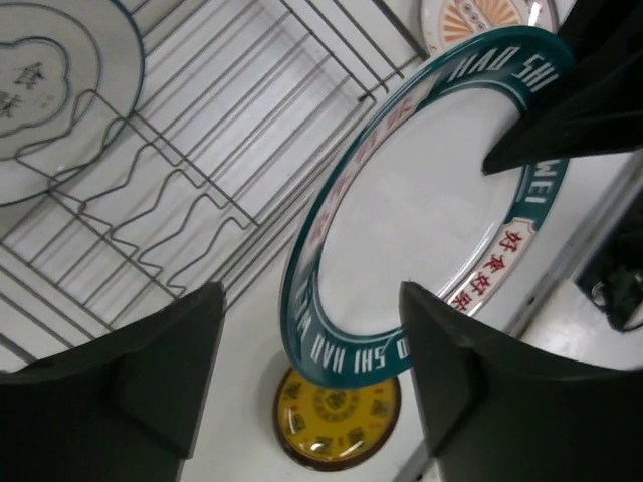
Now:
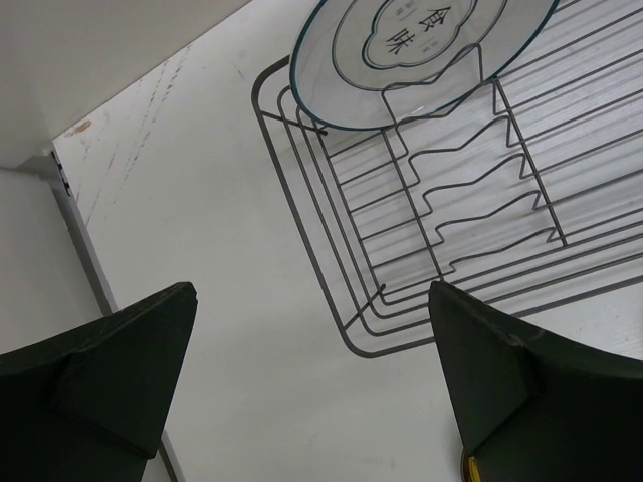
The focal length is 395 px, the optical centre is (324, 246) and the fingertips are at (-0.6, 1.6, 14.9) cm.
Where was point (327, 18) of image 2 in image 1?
out of view
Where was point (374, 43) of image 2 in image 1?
out of view
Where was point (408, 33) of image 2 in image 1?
[9, 95]
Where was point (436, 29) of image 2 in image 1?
[42, 85]
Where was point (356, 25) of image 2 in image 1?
out of view
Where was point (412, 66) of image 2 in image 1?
[41, 123]
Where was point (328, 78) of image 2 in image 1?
out of view
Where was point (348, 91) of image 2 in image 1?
out of view
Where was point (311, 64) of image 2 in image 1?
out of view
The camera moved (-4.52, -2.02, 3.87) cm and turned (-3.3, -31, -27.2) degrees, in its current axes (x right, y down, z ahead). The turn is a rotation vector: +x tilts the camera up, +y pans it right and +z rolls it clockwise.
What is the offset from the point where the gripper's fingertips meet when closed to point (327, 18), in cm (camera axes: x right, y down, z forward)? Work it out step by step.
Same point in image 1: out of view, so can't triangulate
Estimated depth ≈ 24.2 cm
Right of the camera ≈ 0.2 cm
Down from the camera ≈ -14.2 cm
From the fingertips = (right, down, depth) − fingertips = (0.2, -14.2, 24.2) − (-0.6, 1.6, 14.9) = (0.8, -15.8, 9.3) cm
Would the fingertips close on that exact spot? no
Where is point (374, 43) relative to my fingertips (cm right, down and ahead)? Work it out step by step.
Same point in image 1: out of view, so can't triangulate
Estimated depth ≈ 29.0 cm
Right of the camera ≈ 3.7 cm
Down from the camera ≈ -15.1 cm
From the fingertips = (right, down, depth) − fingertips = (3.7, -15.1, 29.0) − (-0.6, 1.6, 14.9) = (4.3, -16.7, 14.1) cm
Would the fingertips close on that exact spot? no
